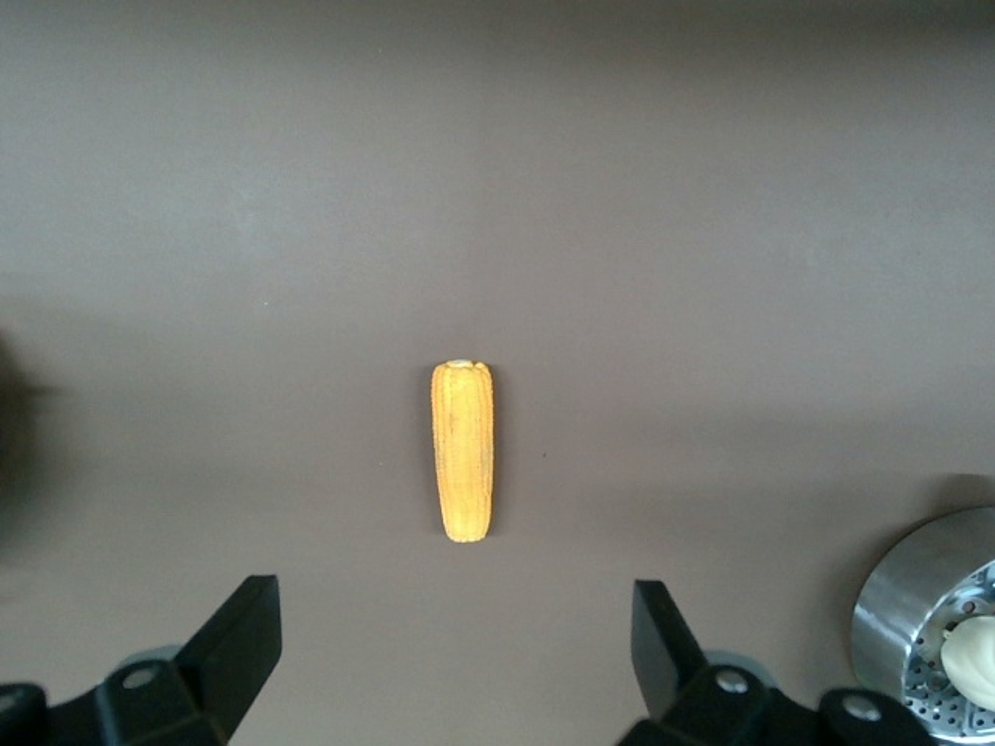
What is the depth gap between the gripper fingertips and the corn at (460, 381), along the approach direction only (cm)? Format: JSON

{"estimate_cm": 32.8}

how far is the corn at (460, 381) off the gripper centerline, left or right (cm)? Format: JSON Count right as positive.

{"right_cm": -1.9}

End effector frame, image vertical: up or down toward the corn at (460, 381)? Format: JSON

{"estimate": "up"}

